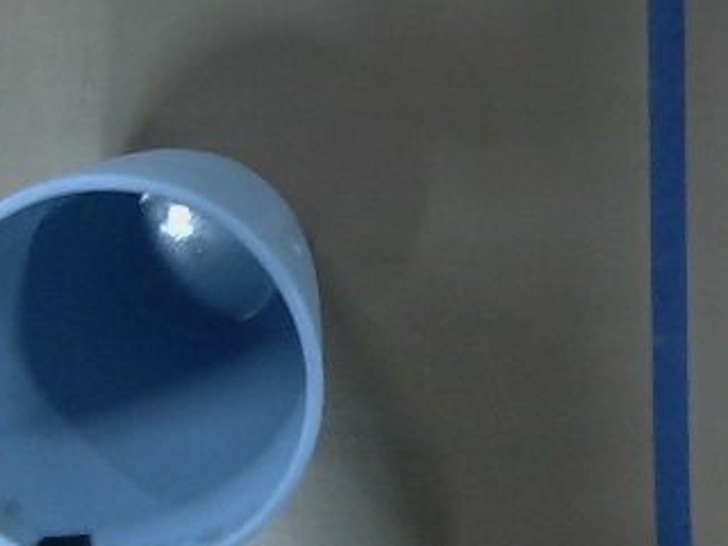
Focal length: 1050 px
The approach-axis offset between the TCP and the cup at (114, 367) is 4.2 inches.
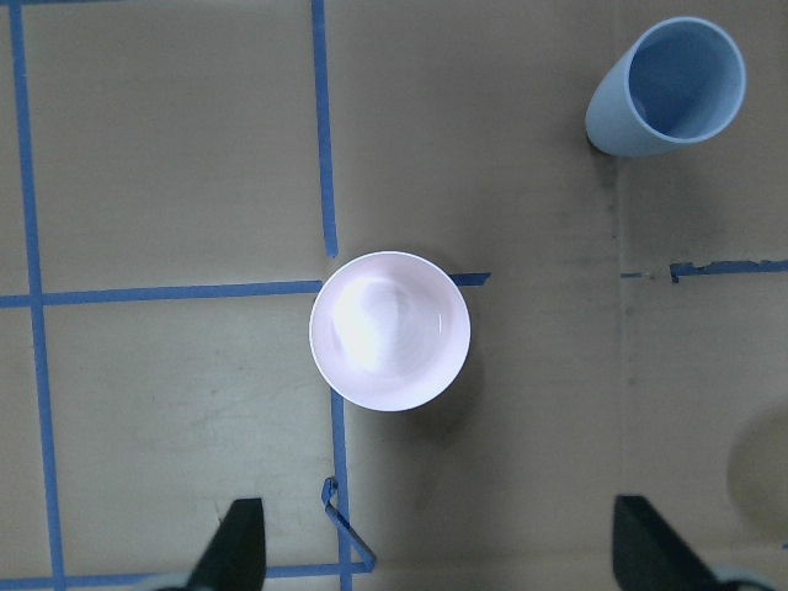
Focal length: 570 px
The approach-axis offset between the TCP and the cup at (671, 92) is 10.8 inches.
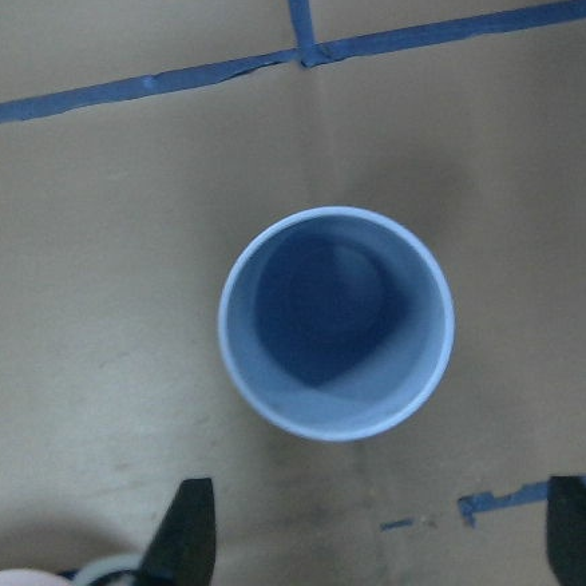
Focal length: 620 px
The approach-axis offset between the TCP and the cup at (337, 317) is 5.9 inches.
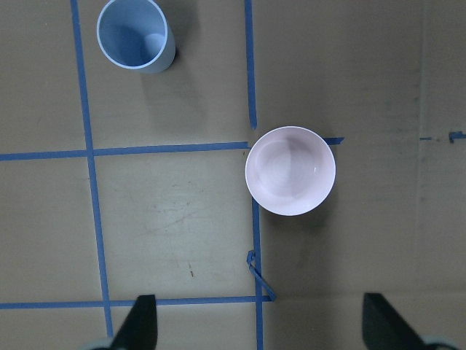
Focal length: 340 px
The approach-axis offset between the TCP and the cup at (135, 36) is 12.2 inches.
